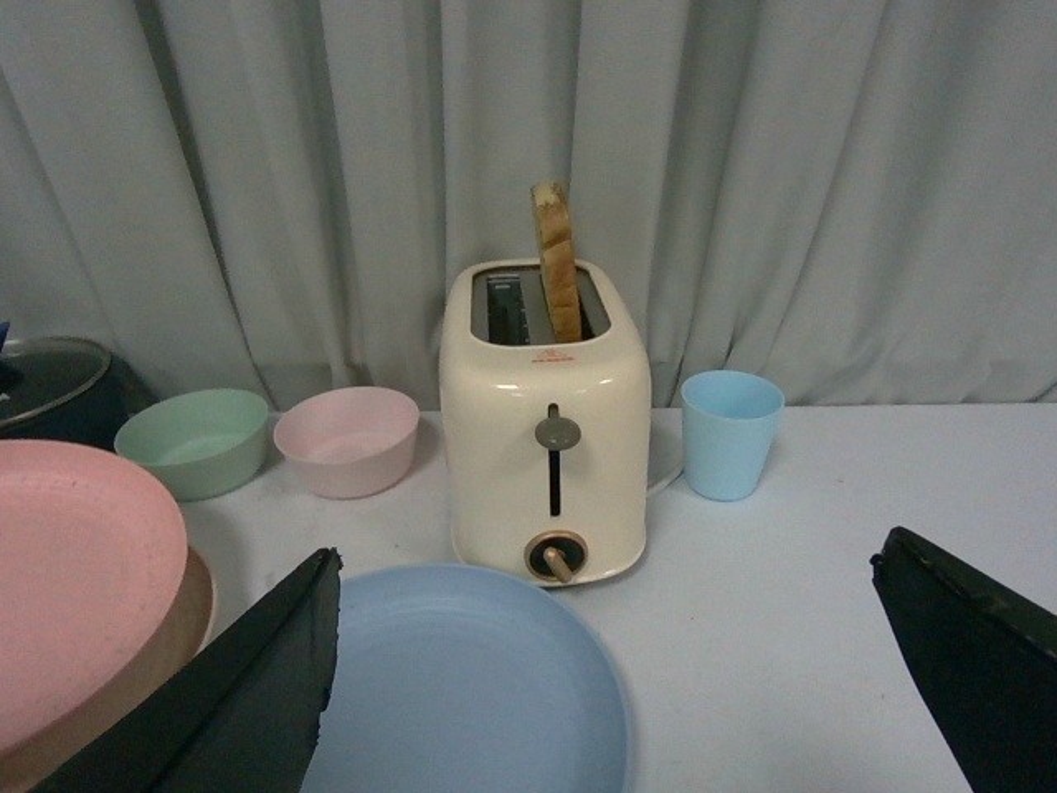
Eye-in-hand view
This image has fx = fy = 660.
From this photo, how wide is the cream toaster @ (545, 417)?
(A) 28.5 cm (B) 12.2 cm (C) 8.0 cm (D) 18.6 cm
B
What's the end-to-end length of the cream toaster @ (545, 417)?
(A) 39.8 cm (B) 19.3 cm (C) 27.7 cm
B
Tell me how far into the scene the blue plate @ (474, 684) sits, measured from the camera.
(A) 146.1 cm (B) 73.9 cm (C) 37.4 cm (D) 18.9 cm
C
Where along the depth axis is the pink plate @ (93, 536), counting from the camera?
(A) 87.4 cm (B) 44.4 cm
B
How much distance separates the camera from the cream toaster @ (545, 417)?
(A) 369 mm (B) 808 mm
A
